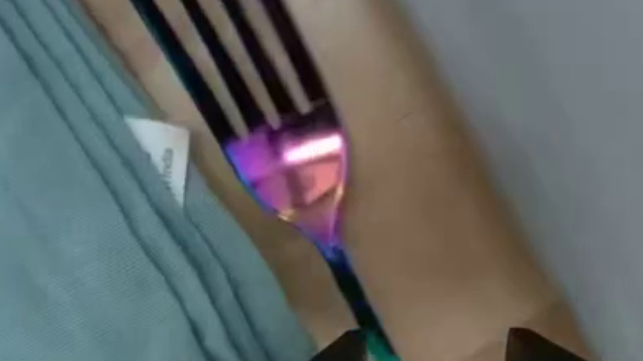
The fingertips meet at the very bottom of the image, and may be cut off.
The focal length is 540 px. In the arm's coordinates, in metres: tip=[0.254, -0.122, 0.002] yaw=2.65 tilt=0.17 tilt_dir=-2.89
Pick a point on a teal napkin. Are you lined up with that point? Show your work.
Teal napkin: at (45, 272)
Spot straight below the gripper: (431, 330)
Offset right in the image ≈ -0.085 m
Offset up in the image ≈ 0.016 m
Image right, in the arm's axes = (cos(yaw), sin(yaw)) = (cos(2.65), sin(2.65)) = (-0.882, 0.472)
Image up, in the arm's axes = (-sin(yaw), cos(yaw)) = (-0.472, -0.882)
Move = offset right × image right + offset up × image up = -0.085 × (-0.882, 0.472) + 0.016 × (-0.472, -0.882) = (0.067, -0.054) m
Goal = tip + move = (0.254, -0.122) + (0.067, -0.054) = (0.321, -0.176) m
Length of the move = √(0.067² + (-0.054)²) = 0.086 m
Lined up (within 0.02 m)? 0.086 ≥ 0.02, so no
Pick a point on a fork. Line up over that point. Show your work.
Fork: at (295, 173)
Spot straight below the gripper: (431, 330)
Offset right in the image ≈ -0.030 m
Offset up in the image ≈ 0.036 m
Image right, in the arm's axes = (cos(yaw), sin(yaw)) = (cos(2.65), sin(2.65)) = (-0.882, 0.472)
Image up, in the arm's axes = (-sin(yaw), cos(yaw)) = (-0.472, -0.882)
Move = offset right × image right + offset up × image up = -0.030 × (-0.882, 0.472) + 0.036 × (-0.472, -0.882) = (0.009, -0.046) m
Goal = tip + move = (0.254, -0.122) + (0.009, -0.046) = (0.263, -0.168) m
Length of the move = √(0.009² + (-0.046)²) = 0.047 m
Lined up before the move (within 0.02 m)? 0.047 ≥ 0.02, so no
